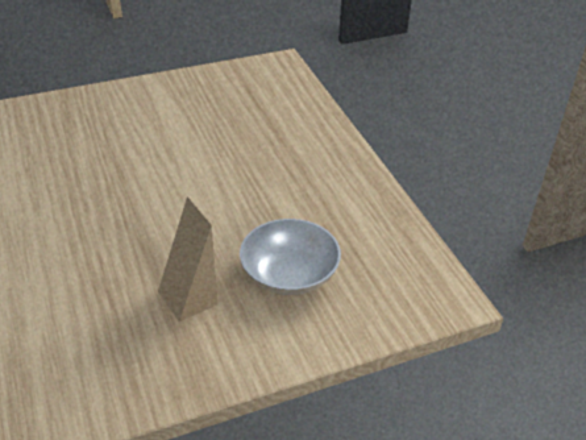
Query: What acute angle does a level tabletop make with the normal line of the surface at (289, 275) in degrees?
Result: ~90 deg
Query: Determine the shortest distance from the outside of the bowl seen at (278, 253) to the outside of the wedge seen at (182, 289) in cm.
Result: ~4 centimeters
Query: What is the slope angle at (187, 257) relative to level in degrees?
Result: ~68 deg
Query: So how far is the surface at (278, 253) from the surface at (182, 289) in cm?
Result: ~16 centimeters
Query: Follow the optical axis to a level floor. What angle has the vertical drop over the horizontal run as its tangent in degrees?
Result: ~42 deg
